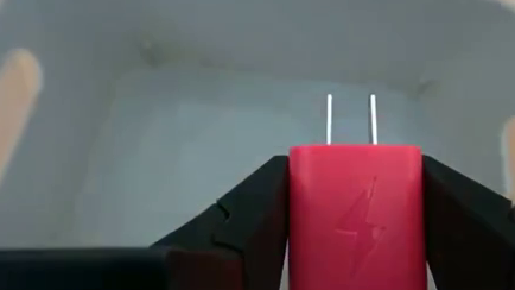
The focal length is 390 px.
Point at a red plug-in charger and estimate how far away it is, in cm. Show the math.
Pixel: (355, 228)
Edges: (290, 206), (421, 206)
Size in pixels = 421 - 290 = 131 px
Physical size ≈ 3.0 cm
Distance = focal length * physical size / size in pixels = 390 * 3.0 / 131 = 8.9 cm
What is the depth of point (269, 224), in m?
0.075
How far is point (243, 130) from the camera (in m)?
0.201
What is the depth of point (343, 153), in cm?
8.9
